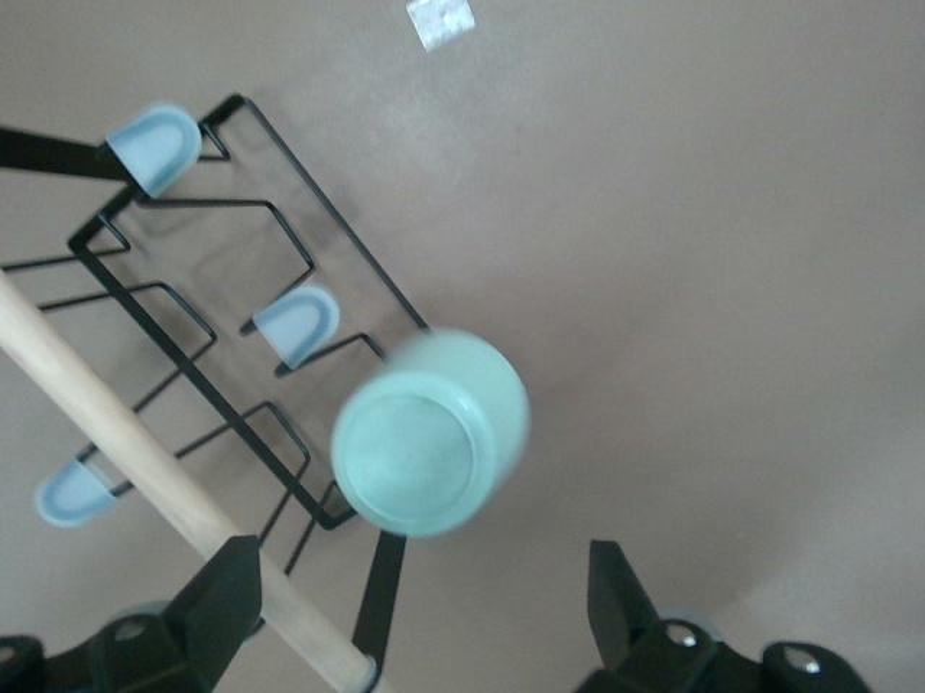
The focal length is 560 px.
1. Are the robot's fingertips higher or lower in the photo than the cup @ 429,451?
lower
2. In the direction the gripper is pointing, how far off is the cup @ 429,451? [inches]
1.6in
